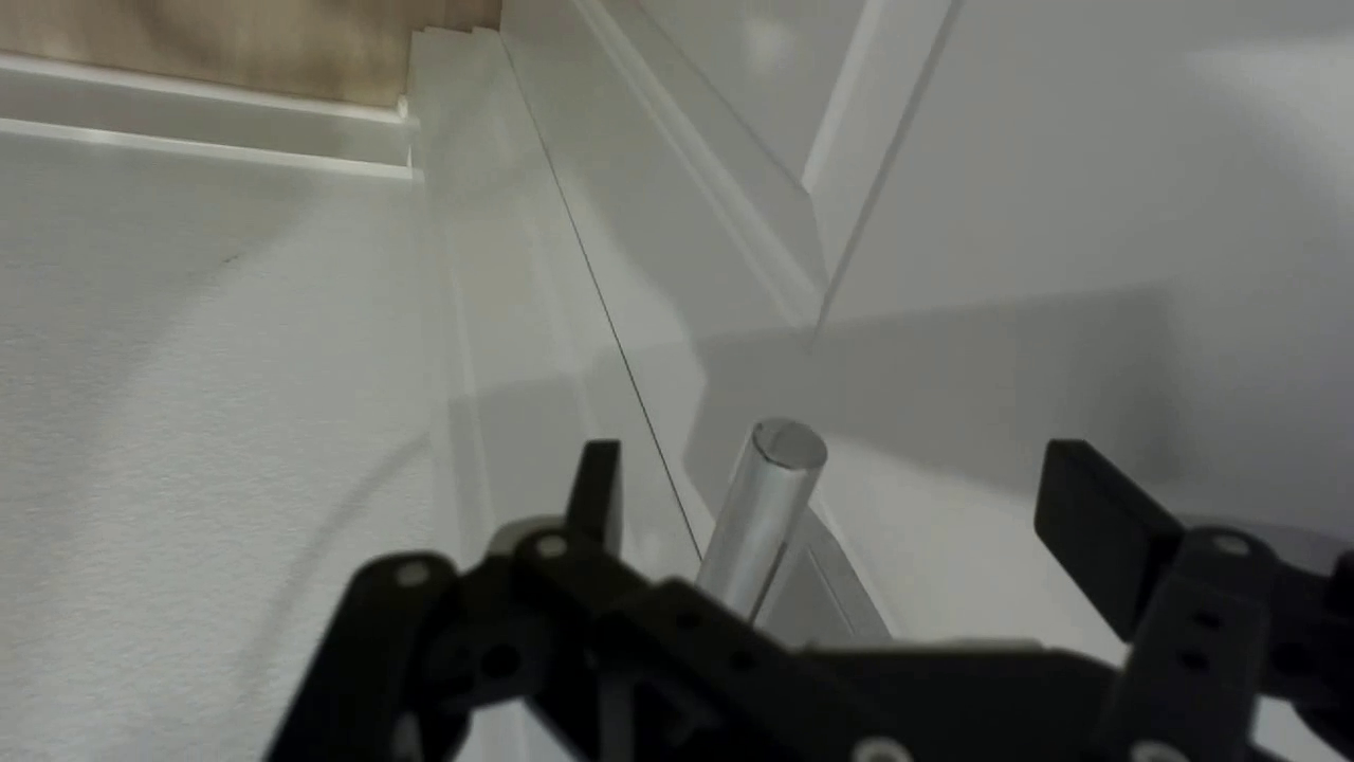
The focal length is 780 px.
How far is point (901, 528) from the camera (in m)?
0.24
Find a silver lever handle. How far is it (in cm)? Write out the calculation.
Position in the image: (761, 519)
Edges: (724, 500), (791, 528)
Apparent size = √((791 - 724)² + (528 - 500)²) = 73 px
Real size ≈ 1.8 cm
Depth = focal length · real size / apparent size = 780 · 1.8 / 73 = 19.2 cm
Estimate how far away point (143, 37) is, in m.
0.89
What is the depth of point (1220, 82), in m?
0.16
